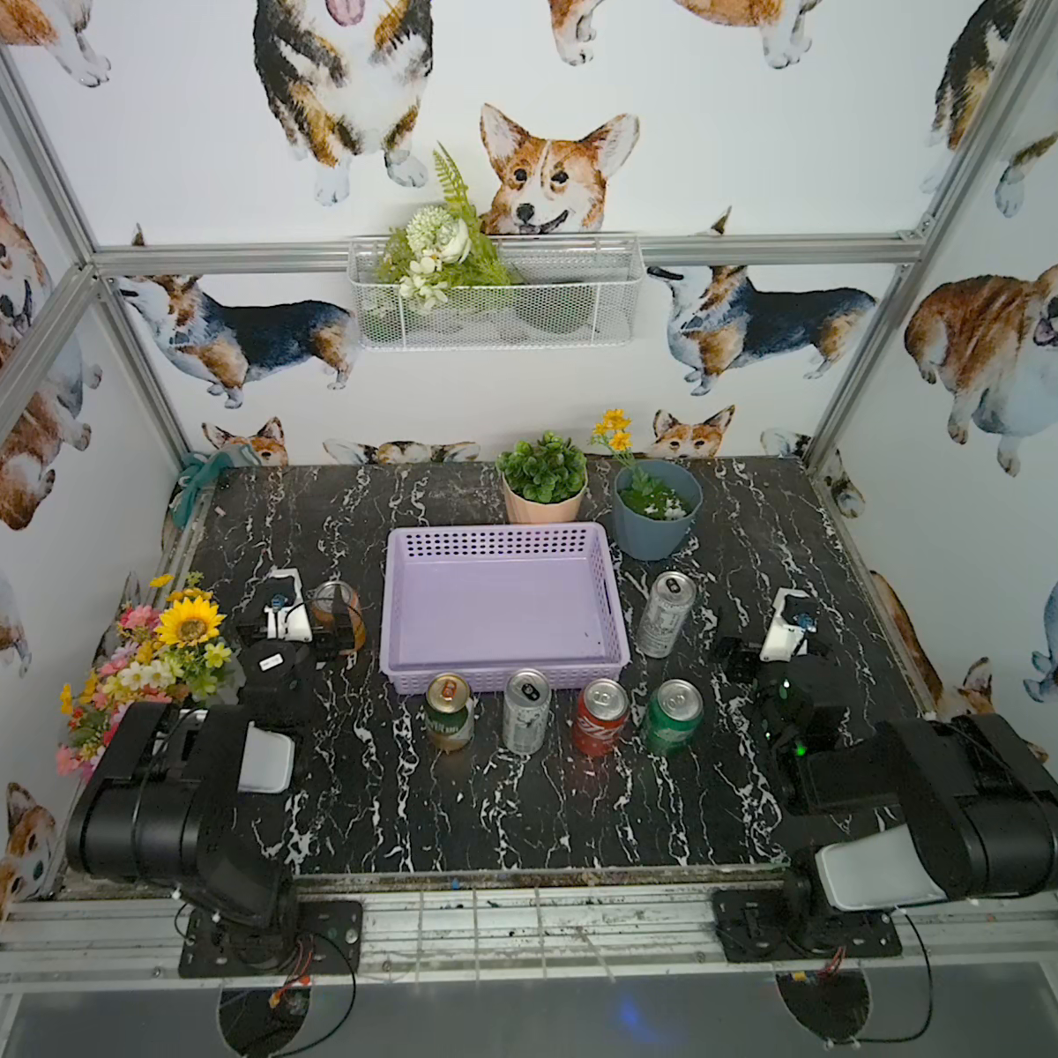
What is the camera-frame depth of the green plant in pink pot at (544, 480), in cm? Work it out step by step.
Opposite edges: (502, 489), (586, 470)
Real span ≈ 13.8 cm
Span in the image = √((586 − 502)² + (489 − 470)²) = 86 px
Focal length ≈ 660 px
Distance = focal length × real span ÷ span in the image = 660 × 13.8 ÷ 86 = 105.9 cm
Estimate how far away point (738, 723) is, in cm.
91.9
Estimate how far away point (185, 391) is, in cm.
113.5
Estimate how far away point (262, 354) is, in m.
1.091
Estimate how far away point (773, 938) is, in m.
0.744
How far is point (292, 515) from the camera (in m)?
1.172
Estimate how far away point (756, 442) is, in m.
1.269
